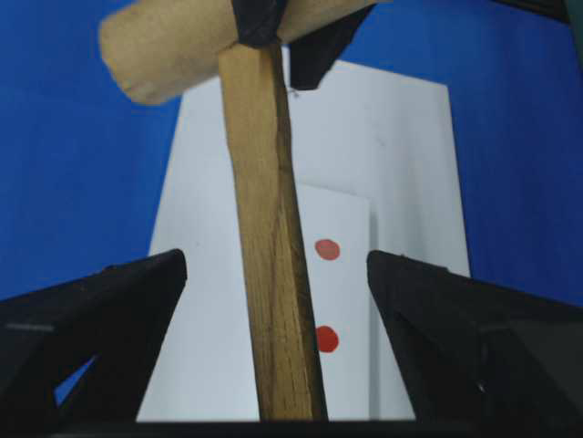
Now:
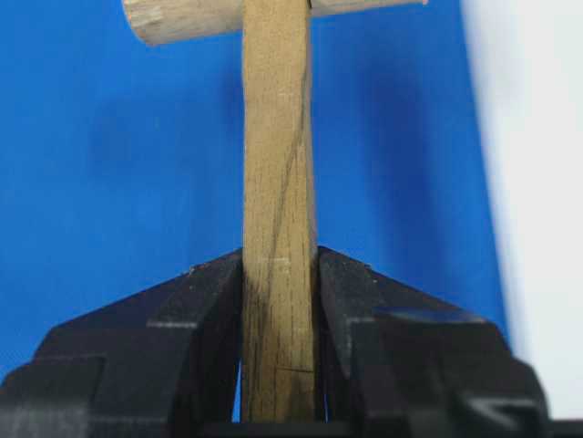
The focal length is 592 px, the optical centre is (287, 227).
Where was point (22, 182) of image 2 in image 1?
out of view
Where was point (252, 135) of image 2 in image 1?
moved
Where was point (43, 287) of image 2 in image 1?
out of view
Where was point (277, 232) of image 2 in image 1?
moved
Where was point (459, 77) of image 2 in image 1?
[140, 251]
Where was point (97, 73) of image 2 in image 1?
out of view
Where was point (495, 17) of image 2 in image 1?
[181, 211]
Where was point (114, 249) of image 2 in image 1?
out of view
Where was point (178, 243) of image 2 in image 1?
out of view
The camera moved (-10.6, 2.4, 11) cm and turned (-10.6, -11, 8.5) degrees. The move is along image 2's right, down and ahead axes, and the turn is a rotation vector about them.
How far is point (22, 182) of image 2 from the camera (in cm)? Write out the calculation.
In image 1: out of view, so can't triangulate
Estimated depth ≈ 27.0 cm
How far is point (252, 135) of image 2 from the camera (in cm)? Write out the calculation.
In image 1: it moved, so can't triangulate
Estimated depth ≈ 14.5 cm
